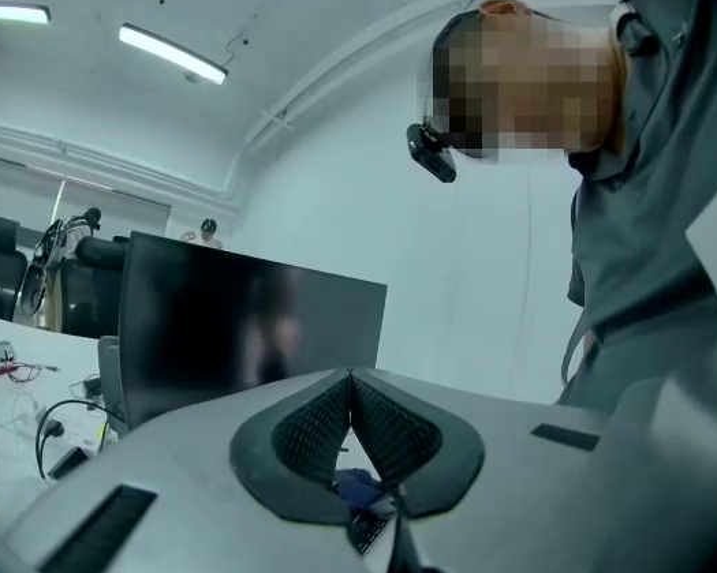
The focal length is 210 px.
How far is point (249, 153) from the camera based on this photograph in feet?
7.316

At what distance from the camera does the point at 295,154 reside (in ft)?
6.063

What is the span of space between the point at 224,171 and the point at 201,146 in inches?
17.37

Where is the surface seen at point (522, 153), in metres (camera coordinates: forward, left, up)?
(0.678, -0.742, 0.572)

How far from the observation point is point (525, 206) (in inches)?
26.82

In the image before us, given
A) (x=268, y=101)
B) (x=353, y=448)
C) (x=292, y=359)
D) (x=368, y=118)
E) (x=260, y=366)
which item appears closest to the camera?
(x=260, y=366)

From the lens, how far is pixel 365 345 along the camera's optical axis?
58.0 centimetres

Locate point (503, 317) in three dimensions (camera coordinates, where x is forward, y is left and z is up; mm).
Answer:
(709, -554, -124)

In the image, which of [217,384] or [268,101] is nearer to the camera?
[217,384]

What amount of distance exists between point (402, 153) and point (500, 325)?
1047mm

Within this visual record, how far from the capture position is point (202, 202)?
216.5cm

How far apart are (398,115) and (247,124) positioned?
213.8cm

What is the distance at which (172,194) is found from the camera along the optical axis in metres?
1.845

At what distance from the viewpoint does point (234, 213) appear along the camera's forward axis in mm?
2562

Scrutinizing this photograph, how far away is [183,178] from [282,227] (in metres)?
1.515

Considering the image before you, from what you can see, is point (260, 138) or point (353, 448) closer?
point (353, 448)

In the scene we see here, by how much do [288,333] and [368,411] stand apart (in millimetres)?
328

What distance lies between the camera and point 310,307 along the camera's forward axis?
16.74 inches

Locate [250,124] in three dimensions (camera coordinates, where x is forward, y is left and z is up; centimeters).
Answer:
(200.3, 138.5, 209.9)

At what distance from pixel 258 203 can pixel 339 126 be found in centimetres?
134.6

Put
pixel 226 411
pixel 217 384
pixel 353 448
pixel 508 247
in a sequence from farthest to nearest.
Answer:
pixel 508 247 → pixel 353 448 → pixel 217 384 → pixel 226 411

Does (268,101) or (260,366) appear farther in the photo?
(268,101)

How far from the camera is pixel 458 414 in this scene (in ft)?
0.218
